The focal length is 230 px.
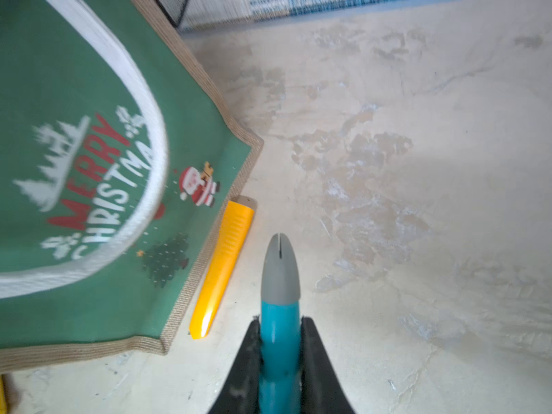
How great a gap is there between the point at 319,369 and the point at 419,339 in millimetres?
172

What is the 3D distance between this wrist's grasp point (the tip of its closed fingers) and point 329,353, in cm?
14.2

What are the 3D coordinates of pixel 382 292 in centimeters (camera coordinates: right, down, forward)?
(9.6, 7.2, 20.9)

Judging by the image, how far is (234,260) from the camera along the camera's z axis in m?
0.26

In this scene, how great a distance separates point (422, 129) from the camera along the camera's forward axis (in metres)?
0.24

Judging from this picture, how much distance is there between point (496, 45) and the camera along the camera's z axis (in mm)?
244

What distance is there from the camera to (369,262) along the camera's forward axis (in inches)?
8.64

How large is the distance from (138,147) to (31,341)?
146 millimetres

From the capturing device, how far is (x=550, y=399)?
0.528 feet

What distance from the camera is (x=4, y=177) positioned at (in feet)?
0.41

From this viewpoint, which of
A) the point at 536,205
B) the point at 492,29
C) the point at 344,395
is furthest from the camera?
the point at 492,29

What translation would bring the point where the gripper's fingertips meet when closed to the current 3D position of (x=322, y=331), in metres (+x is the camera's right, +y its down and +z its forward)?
(0.041, 0.058, 0.120)

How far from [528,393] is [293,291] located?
0.21 m

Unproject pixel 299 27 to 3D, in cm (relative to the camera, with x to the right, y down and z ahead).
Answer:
(3.6, -24.8, 34.3)

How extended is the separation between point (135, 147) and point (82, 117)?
4.0 centimetres

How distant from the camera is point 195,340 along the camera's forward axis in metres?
0.25

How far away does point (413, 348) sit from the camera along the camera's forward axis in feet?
0.63

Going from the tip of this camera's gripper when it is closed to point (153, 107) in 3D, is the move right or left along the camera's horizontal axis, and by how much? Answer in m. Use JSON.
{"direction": "left", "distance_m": 0.088}

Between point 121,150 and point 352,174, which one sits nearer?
point 121,150

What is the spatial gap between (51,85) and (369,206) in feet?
0.83

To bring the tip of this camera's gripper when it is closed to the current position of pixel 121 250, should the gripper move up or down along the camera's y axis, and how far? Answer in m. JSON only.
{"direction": "up", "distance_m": 0.022}

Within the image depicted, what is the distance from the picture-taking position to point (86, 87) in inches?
6.05

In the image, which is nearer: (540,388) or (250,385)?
(250,385)

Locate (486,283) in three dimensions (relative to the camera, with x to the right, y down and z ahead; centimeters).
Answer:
(17.3, 5.9, 18.8)

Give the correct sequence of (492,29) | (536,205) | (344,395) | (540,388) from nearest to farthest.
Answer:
(344,395), (540,388), (536,205), (492,29)

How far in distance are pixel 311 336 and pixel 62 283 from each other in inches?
5.72

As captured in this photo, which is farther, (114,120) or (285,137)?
(285,137)
